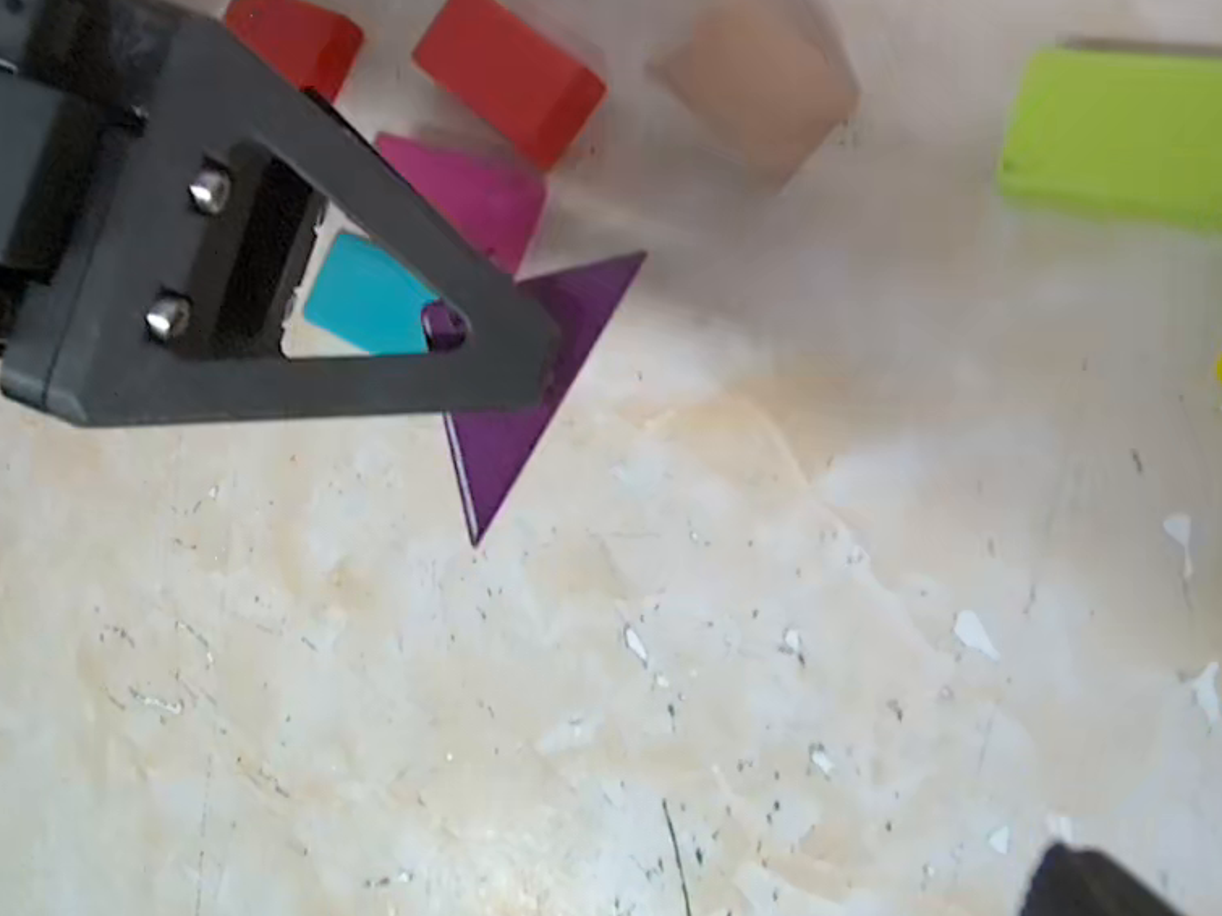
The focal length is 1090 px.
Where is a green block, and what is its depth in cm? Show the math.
Pixel: (1190, 139)
Edges: (1170, 221), (1192, 56)
Size in the image = √((1192 - 1170)² + (221 - 56)²) = 166 px
Real size ≈ 3.3 cm
Distance from the camera = focal length · real size / size in the image = 1090 · 3.3 / 166 = 21.7 cm
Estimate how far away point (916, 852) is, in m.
0.224
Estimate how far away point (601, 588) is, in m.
0.278
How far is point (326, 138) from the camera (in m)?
0.183
